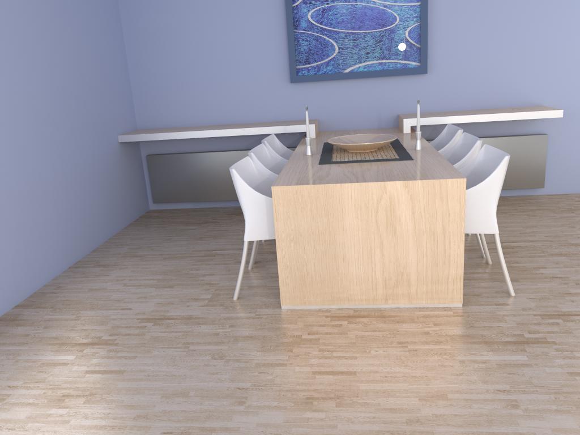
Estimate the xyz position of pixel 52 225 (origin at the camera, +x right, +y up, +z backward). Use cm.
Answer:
(-170, -5, -359)

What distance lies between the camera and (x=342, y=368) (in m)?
2.26

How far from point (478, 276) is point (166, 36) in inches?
140

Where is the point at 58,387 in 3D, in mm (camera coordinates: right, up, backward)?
(-1048, -769, -2276)

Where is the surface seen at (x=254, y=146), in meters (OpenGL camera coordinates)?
(-0.36, 0.70, -5.00)

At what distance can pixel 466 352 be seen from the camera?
232 cm

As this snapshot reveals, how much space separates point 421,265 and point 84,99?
301cm

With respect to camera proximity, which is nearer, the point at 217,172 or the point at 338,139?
the point at 338,139

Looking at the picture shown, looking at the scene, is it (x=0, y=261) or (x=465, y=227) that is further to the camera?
(x=0, y=261)

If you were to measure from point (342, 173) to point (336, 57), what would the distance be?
211cm

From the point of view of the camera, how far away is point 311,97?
4.80 metres

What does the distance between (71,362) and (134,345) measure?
30 centimetres

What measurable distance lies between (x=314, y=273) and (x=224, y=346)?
64cm

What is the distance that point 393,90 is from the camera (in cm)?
470

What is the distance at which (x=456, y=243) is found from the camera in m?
2.65

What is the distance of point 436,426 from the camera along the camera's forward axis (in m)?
1.86

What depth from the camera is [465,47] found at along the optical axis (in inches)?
178

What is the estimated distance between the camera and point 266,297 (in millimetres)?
3039

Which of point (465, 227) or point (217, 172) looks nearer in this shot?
point (465, 227)

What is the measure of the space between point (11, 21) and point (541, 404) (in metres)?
3.63

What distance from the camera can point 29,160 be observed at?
3353 mm

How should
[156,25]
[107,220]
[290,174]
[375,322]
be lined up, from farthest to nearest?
[156,25] > [107,220] > [290,174] > [375,322]

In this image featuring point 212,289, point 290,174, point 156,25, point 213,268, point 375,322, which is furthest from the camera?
point 156,25
